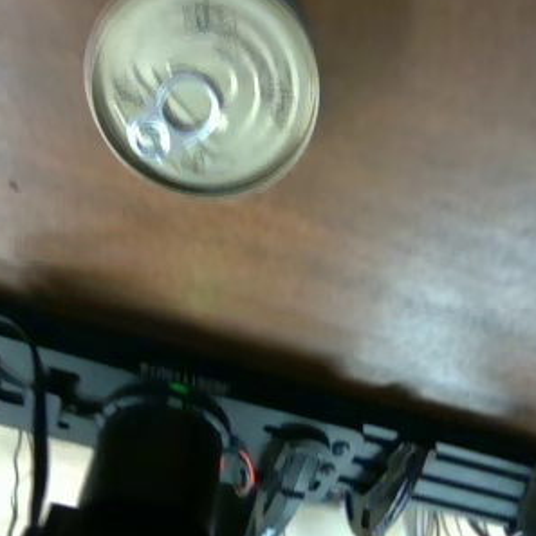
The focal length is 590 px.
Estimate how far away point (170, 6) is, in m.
0.17
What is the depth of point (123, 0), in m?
0.17
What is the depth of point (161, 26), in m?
0.18
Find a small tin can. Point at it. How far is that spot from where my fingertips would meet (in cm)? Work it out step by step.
Where the fingertips would meet: at (233, 495), depth ≈ 9.5 cm
Small tin can: at (199, 53), depth ≈ 18.1 cm
Ahead = object depth − fingertip depth = 18.1 − 9.5 = 8.6 cm
Right of the fingertips ≈ -1.1 cm
Down from the fingertips ≈ -10.6 cm
Total distance = √(ahead² + right² + down²) = √(8.6² + (-1.1)² + (-10.6)²) = 13.7 cm
